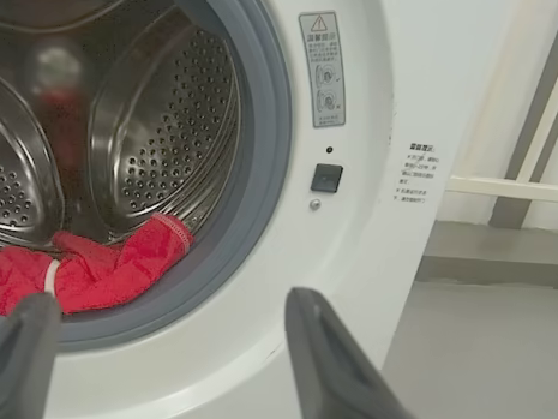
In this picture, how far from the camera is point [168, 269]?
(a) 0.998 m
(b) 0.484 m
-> (b)
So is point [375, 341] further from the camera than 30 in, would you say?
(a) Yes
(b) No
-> (b)
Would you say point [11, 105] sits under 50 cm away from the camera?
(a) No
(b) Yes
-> (a)
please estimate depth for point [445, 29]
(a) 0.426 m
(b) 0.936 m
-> (a)
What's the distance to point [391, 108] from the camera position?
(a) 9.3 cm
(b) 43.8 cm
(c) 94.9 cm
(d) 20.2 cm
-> (b)
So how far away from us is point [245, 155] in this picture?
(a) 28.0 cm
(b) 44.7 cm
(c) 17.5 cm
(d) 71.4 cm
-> (b)
